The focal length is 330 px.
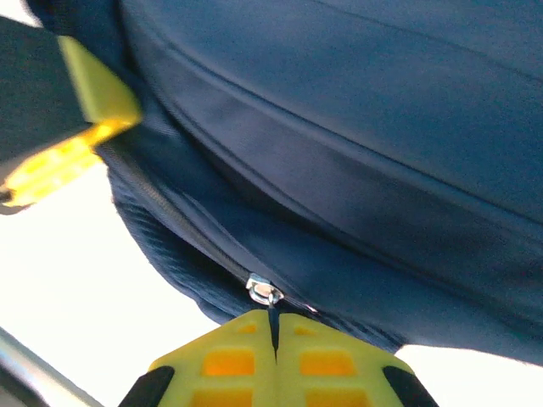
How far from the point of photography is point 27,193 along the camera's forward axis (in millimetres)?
130

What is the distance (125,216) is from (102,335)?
0.357 feet

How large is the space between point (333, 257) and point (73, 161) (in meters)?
0.113

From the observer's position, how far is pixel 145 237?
0.548 ft

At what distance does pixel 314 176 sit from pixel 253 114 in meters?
0.036

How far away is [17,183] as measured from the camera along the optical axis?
0.116 metres

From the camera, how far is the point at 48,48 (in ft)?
0.386

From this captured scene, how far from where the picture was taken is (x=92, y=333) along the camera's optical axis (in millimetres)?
229

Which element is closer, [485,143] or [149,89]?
[485,143]

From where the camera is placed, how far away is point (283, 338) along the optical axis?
0.074m

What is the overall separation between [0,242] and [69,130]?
19.1 centimetres

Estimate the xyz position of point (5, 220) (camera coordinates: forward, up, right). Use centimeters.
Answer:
(23.9, -1.0, -19.4)

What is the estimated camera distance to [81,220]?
0.219 m

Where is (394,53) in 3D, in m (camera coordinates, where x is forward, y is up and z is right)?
(0.111, 0.052, 0.041)

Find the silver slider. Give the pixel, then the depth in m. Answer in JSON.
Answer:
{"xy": [265, 291], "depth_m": 0.135}

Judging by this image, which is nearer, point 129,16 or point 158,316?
point 129,16

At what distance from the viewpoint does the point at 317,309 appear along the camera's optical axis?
0.133 meters
